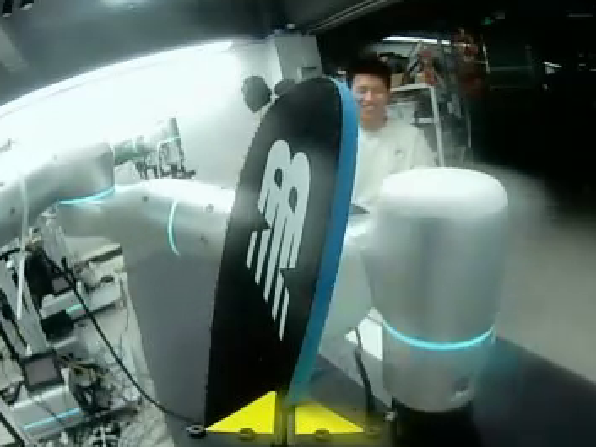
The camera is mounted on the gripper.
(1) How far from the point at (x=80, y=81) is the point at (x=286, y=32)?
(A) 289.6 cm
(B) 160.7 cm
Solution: A
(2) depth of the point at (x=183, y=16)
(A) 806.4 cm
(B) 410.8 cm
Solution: B
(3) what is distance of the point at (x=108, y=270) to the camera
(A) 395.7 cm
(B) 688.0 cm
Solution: A
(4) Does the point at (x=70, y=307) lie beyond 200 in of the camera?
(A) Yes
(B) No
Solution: B
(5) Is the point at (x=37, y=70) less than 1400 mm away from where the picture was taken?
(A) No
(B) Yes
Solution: A
